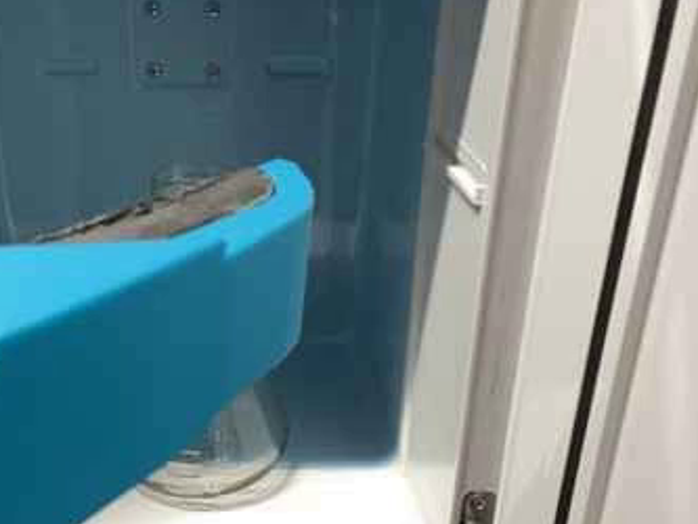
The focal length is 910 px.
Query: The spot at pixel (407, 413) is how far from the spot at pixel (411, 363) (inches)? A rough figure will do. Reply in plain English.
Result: About 1 in, straight-line.
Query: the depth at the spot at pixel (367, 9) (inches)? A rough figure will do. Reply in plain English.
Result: 18 in from the camera.
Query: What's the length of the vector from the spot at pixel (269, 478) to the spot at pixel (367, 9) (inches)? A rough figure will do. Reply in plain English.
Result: Approximately 9 in.
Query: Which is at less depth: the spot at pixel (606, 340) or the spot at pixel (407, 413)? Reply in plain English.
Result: It's the spot at pixel (606, 340).
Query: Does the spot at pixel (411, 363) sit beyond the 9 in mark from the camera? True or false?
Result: true
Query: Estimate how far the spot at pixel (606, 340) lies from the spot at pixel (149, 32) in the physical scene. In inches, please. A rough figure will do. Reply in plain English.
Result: Somewhere around 11 in.
